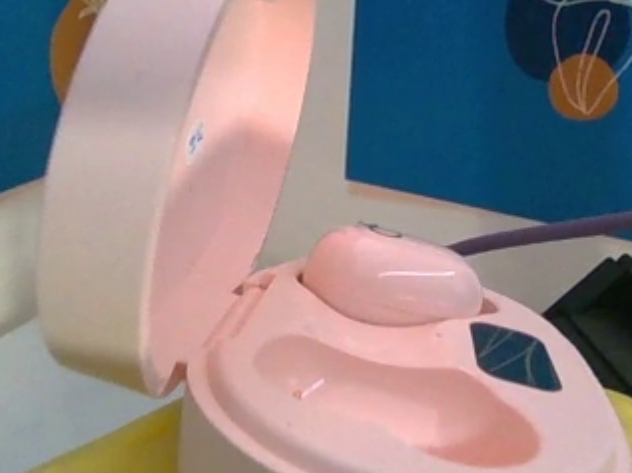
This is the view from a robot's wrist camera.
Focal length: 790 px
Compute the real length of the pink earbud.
19mm
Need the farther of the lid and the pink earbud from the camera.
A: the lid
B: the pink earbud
B
